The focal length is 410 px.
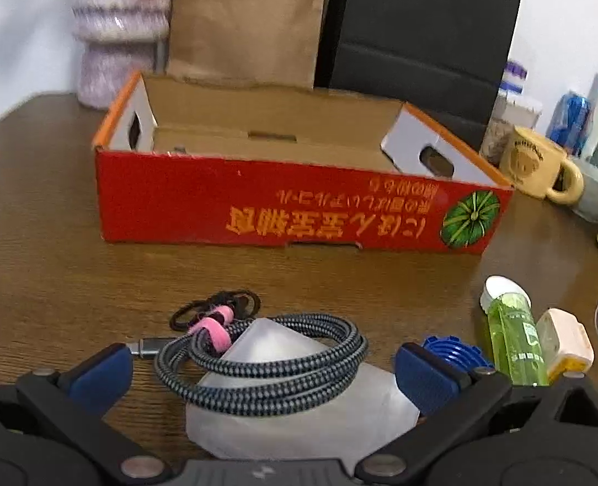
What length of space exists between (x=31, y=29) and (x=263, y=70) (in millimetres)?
393

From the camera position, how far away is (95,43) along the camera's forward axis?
1.439 feet

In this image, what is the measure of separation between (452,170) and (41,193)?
15.55 inches

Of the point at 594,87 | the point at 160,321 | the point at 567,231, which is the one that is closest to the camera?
the point at 160,321

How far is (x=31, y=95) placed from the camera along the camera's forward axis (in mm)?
508

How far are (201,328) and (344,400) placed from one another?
78 mm

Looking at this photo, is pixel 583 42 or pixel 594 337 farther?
pixel 583 42

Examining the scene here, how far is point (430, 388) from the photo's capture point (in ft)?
0.372

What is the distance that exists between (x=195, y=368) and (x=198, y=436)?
0.197 feet

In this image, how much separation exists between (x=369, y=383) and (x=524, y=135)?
1.725 feet

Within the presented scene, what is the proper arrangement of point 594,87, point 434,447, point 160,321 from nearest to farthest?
point 434,447 → point 160,321 → point 594,87

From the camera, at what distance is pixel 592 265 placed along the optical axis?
0.408 m

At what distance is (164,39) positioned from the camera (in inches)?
20.22

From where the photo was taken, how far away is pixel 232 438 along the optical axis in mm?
140

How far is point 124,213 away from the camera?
25.4cm

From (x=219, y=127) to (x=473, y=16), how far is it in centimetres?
38.3

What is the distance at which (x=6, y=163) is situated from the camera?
331mm

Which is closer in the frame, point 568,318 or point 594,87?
point 568,318

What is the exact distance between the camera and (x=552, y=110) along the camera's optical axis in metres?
0.694

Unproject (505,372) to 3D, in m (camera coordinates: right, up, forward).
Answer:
(0.125, -0.076, 0.217)

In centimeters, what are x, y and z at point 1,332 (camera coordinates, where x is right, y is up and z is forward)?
(-16.4, -5.0, 18.2)

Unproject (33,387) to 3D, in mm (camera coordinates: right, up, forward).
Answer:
(-60, -34, 76)

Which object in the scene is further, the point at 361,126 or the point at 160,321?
the point at 361,126
